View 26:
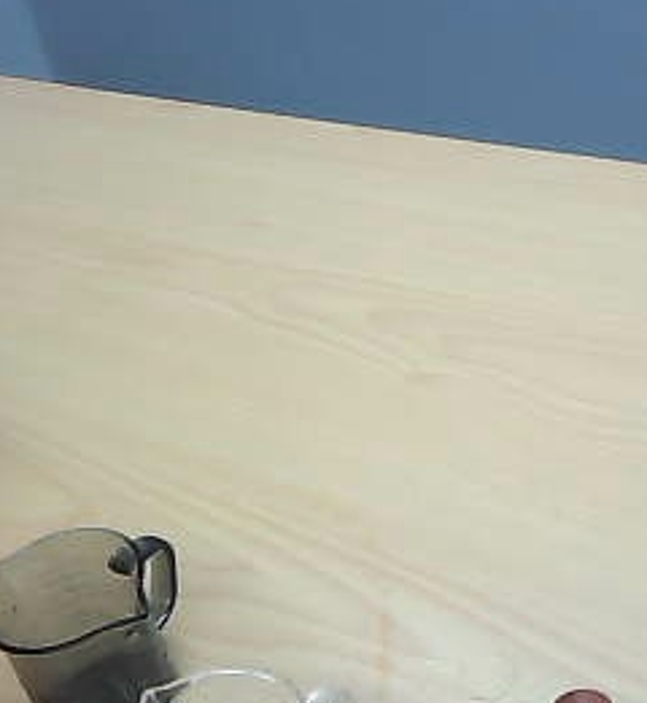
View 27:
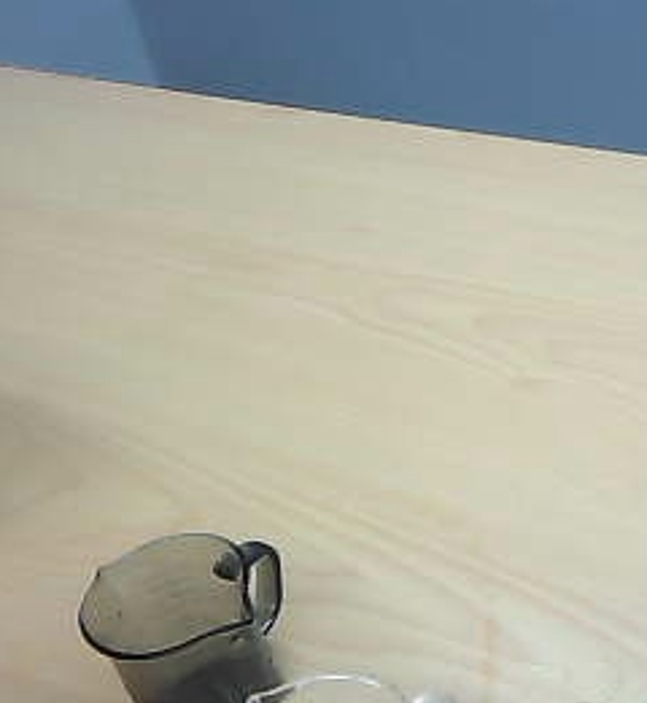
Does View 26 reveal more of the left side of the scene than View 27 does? No
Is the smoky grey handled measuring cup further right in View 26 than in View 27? No
